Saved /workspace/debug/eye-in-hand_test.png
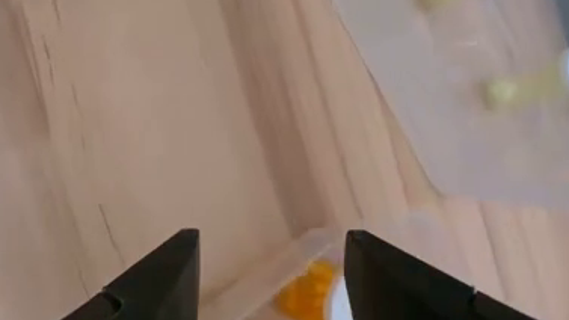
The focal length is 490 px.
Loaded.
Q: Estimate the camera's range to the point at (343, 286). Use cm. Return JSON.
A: {"estimate_cm": 22.3}
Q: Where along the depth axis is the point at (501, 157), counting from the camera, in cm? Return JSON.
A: {"estimate_cm": 36.7}
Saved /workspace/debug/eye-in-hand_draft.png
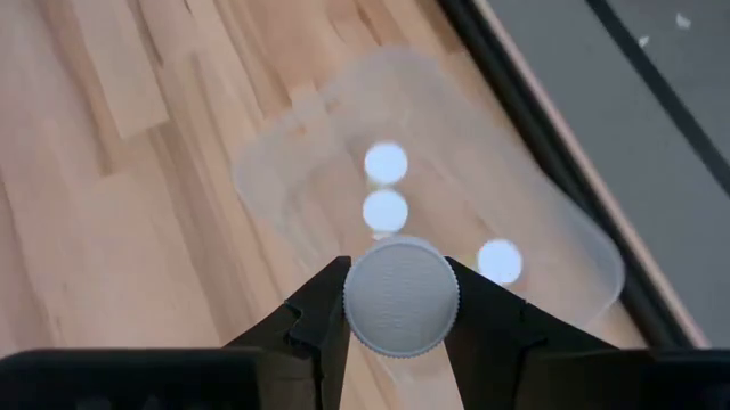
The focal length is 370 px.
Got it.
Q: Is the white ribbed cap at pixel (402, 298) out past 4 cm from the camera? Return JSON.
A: {"estimate": true}
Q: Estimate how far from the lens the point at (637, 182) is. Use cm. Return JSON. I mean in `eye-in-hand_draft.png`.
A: {"estimate_cm": 31.0}
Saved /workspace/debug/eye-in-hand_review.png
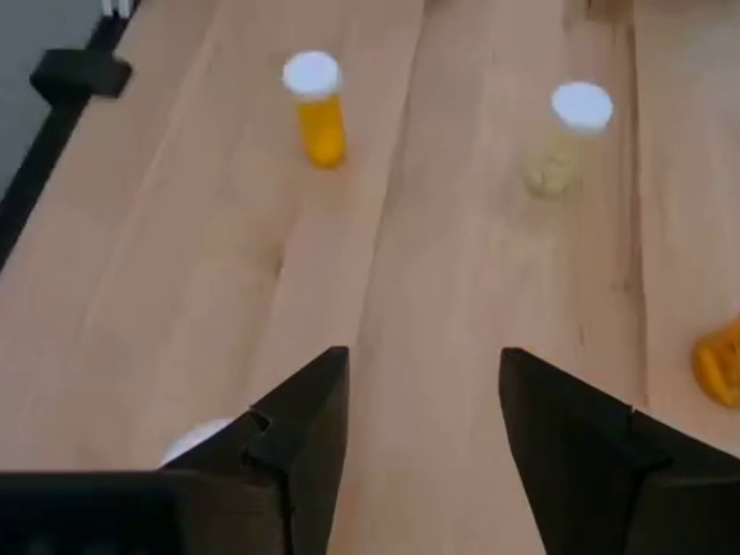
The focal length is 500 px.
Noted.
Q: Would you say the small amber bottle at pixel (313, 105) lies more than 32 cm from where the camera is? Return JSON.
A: {"estimate": false}
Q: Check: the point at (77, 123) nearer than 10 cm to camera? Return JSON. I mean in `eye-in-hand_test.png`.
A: {"estimate": false}
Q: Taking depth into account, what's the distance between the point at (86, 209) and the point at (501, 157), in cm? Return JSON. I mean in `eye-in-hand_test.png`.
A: {"estimate_cm": 28.5}
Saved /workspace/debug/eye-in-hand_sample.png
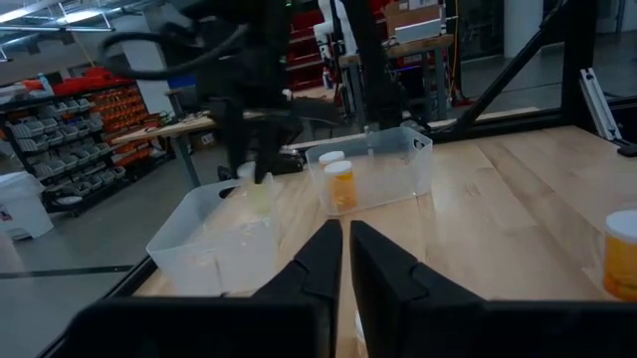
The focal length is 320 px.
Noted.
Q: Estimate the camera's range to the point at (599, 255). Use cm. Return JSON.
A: {"estimate_cm": 33.5}
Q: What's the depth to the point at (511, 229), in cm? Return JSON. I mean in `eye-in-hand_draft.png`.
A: {"estimate_cm": 28.6}
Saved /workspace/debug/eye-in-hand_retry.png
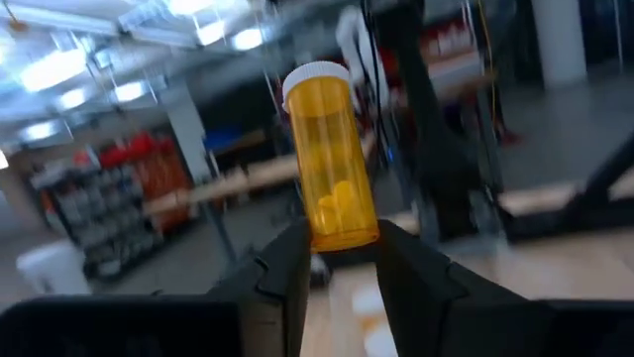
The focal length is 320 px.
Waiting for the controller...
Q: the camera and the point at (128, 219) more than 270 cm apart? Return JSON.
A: {"estimate": true}
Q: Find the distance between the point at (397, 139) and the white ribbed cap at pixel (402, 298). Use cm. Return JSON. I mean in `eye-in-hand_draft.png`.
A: {"estimate_cm": 23.4}
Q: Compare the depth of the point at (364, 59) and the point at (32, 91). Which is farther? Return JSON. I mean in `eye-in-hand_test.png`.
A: {"estimate": "point at (364, 59)"}
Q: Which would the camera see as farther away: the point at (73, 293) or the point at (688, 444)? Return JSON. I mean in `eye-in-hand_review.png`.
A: {"estimate": "point at (73, 293)"}
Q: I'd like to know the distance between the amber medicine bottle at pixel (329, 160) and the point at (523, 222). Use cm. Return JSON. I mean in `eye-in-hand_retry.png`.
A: {"estimate_cm": 50.1}
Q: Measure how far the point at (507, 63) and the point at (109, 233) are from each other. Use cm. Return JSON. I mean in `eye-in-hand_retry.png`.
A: {"estimate_cm": 570.7}
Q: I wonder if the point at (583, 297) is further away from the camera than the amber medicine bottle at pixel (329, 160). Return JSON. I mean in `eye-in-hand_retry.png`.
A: {"estimate": true}
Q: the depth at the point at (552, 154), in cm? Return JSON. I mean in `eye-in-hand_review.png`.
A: {"estimate_cm": 24.9}
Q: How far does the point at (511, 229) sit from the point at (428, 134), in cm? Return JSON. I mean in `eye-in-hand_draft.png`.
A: {"estimate_cm": 9.9}
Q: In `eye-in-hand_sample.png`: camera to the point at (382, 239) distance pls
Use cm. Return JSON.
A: {"estimate_cm": 8.7}
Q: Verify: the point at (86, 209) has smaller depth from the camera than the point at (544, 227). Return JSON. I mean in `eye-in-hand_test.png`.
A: {"estimate": true}
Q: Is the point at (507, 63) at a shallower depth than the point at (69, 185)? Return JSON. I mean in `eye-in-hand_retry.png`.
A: {"estimate": false}
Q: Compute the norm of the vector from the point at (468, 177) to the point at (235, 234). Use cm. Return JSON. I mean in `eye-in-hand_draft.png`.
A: {"estimate_cm": 18.6}
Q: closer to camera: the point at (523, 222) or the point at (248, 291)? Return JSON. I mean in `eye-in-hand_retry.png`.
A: {"estimate": "point at (248, 291)"}
